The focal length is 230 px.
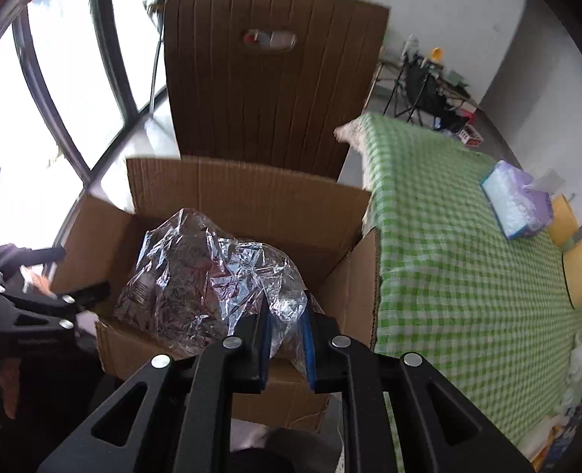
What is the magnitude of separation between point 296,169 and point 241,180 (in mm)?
284

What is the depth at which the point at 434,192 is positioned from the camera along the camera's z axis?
0.761ft

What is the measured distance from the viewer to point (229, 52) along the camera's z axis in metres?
0.307

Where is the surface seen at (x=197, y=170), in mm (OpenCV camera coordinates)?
(-103, -73, 237)

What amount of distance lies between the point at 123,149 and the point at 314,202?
65.61 inches

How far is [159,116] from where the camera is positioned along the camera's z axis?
1447 mm

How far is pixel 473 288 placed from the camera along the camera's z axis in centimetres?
18.1

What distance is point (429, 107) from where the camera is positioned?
1.045 metres

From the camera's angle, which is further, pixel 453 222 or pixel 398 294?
pixel 453 222

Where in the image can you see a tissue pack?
[515,202]

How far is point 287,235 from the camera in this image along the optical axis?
0.274 meters

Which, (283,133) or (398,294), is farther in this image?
(283,133)

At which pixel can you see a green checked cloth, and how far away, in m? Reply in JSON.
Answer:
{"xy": [450, 260], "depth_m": 0.193}

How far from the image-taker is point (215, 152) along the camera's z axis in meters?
0.473

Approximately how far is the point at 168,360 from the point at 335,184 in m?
0.213

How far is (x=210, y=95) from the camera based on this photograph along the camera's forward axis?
0.368 meters

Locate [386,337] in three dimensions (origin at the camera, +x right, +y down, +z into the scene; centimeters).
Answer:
(7.3, 7.6, 15.5)

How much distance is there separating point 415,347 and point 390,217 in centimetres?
11.9

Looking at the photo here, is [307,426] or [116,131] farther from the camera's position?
[116,131]

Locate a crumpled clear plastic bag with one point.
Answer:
(204, 278)
